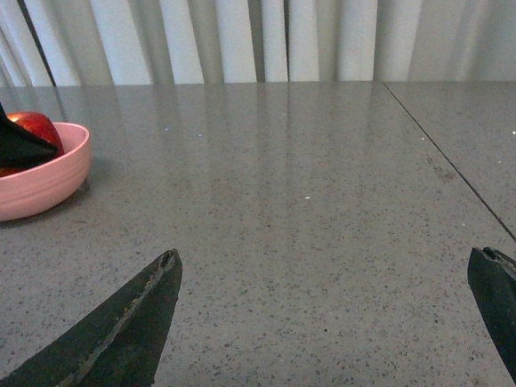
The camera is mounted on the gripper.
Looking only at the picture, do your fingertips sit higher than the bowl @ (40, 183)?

No.

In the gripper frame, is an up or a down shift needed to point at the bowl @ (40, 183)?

In gripper coordinates, pointing straight at the bowl @ (40, 183) requires the gripper to move down.

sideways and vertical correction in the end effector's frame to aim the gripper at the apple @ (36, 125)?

The alignment correction needed for the apple @ (36, 125) in gripper coordinates is 24.7 cm left and 5.5 cm down.

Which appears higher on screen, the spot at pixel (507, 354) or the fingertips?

In the photo, the fingertips appear higher than the spot at pixel (507, 354).

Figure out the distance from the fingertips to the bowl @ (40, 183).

From the end effector fingertips to the bowl @ (40, 183) it is 28.9 cm.

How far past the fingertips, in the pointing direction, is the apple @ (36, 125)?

The fingertips would come level with the apple @ (36, 125) after a forward move of 23.8 cm.

